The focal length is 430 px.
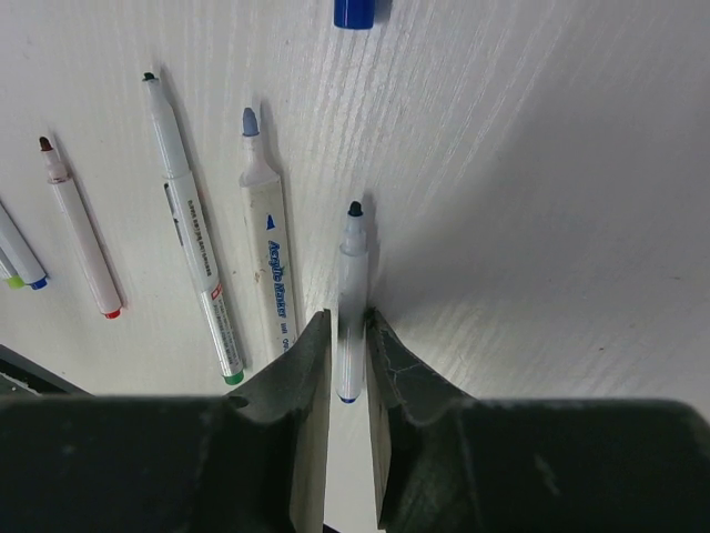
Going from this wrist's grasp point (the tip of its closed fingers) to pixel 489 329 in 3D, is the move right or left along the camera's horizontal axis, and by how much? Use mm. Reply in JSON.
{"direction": "right", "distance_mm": 43}

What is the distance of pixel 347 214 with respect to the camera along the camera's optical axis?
127 millimetres

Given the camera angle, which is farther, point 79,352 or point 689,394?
point 79,352

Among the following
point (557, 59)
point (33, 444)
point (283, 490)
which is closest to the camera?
point (33, 444)

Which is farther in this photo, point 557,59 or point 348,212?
point 348,212

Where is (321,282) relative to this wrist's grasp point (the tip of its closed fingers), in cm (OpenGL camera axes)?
(-1.0, 1.2, -0.1)

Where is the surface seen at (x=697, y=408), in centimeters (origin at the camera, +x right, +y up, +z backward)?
(9.7, -4.0, -12.2)

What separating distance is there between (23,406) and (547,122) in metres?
0.103

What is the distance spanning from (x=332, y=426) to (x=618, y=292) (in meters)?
0.134

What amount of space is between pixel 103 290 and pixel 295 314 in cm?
9.7

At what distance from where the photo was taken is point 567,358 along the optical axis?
0.422ft

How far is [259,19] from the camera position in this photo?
0.108 m

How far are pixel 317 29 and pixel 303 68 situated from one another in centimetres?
1.0

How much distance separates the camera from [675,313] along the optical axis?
0.358ft

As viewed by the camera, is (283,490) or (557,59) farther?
(557,59)

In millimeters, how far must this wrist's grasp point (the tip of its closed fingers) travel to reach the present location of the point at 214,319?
59

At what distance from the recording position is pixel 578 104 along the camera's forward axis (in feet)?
0.302

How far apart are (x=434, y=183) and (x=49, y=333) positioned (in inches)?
10.25

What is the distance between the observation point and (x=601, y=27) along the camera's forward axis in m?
0.083

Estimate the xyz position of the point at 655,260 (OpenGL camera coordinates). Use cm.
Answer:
(7.3, 0.2, -10.4)

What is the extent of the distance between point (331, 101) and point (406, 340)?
0.267 feet

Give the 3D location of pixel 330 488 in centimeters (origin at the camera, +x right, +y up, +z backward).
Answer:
(-1.3, -11.8, -23.2)

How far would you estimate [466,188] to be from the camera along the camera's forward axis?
11.2 centimetres

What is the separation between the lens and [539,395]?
0.141m

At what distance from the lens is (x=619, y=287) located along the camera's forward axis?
0.111m

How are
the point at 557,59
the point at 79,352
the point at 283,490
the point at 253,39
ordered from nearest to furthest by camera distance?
the point at 283,490 < the point at 557,59 < the point at 253,39 < the point at 79,352

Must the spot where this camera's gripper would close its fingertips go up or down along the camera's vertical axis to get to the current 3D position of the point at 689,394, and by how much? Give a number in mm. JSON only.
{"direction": "down", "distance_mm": 19}
